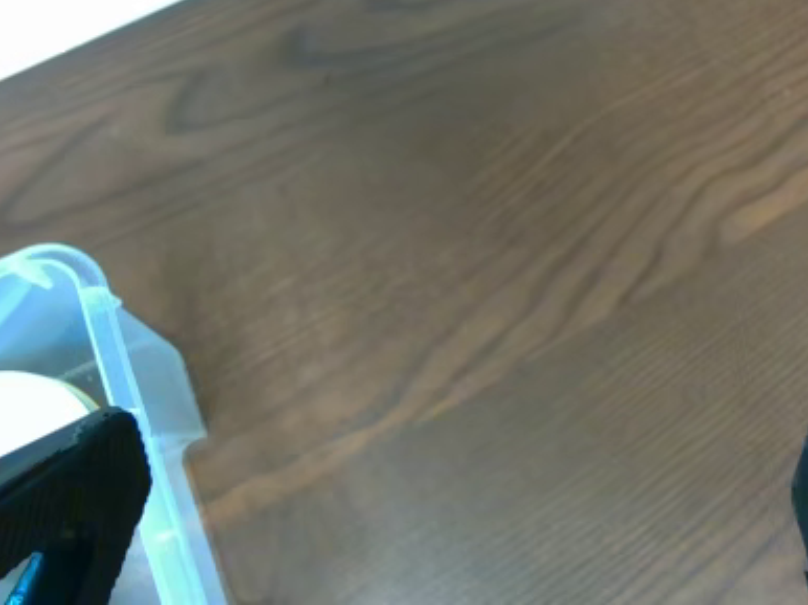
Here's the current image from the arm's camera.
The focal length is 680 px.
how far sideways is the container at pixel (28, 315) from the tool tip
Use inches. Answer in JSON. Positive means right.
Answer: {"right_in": -8.3}
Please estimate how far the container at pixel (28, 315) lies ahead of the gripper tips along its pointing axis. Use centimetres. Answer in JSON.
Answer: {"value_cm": 20.4}
